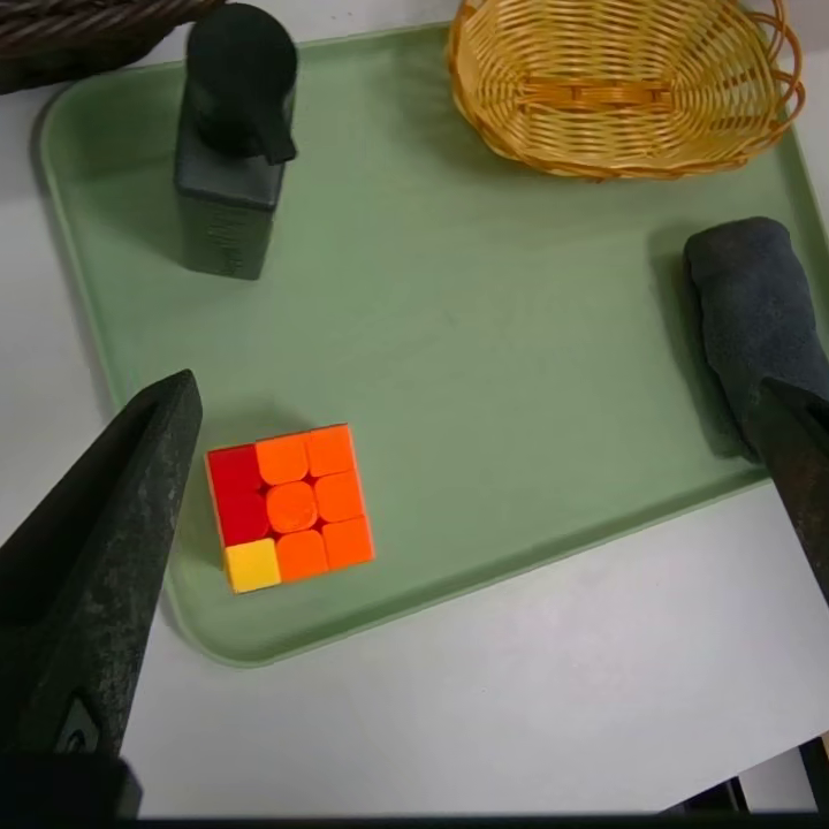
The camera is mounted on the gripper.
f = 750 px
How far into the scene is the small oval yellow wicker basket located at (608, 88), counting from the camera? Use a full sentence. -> Looking through the camera, the small oval yellow wicker basket located at (608, 88) is about 14.8 in away.
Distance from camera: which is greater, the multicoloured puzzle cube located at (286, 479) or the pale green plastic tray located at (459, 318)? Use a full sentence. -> Given the multicoloured puzzle cube located at (286, 479) and the pale green plastic tray located at (459, 318), the farther one from the lens is the pale green plastic tray.
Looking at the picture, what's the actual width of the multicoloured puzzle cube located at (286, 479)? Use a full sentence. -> The multicoloured puzzle cube located at (286, 479) measures 2.1 in across.
